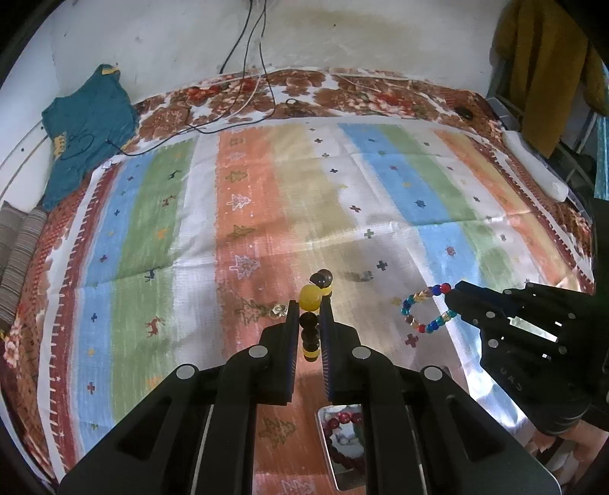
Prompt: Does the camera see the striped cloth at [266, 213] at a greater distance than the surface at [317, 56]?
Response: Nope

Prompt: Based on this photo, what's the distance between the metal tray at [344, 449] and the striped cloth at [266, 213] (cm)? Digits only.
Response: 35.1

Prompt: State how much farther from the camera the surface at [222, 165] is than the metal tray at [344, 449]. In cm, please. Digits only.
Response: 25.0

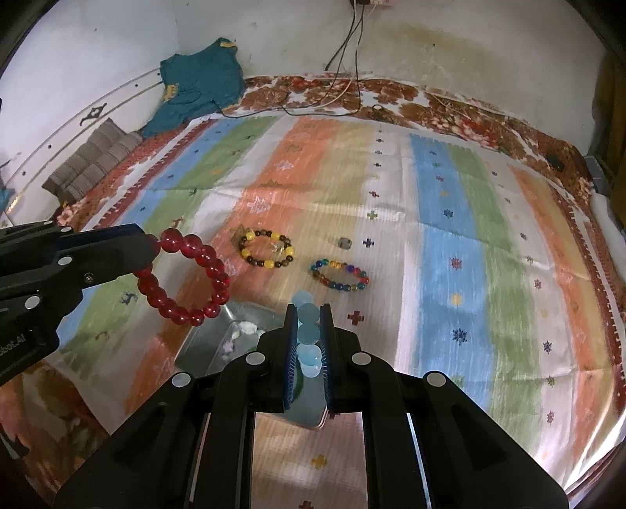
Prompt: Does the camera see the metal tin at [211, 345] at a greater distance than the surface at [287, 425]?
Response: Yep

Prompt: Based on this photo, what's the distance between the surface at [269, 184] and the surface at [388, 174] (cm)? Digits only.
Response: 23.5

